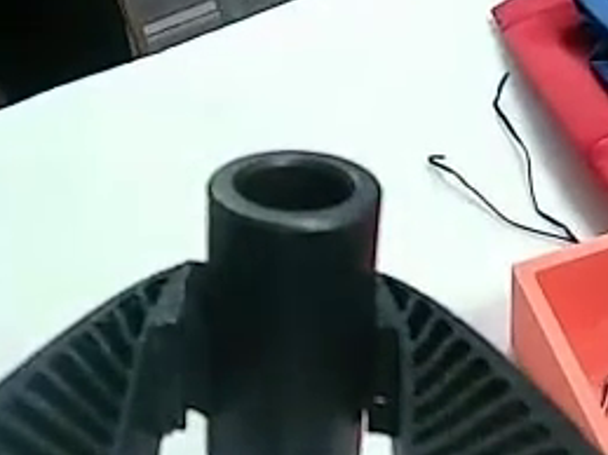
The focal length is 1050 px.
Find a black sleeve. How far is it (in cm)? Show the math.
Location: (292, 284)
Edge pixels: (209, 323), (376, 326)
Span in the image = sqrt((376 - 209)**2 + (326 - 323)**2) = 167 px
Physical span ~ 2.0 cm
Depth = focal length * physical span / span in the image = 1050 * 2.0 / 167 = 12.6 cm
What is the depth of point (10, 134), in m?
0.470
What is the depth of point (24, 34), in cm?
109.1
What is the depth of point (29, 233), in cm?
43.4
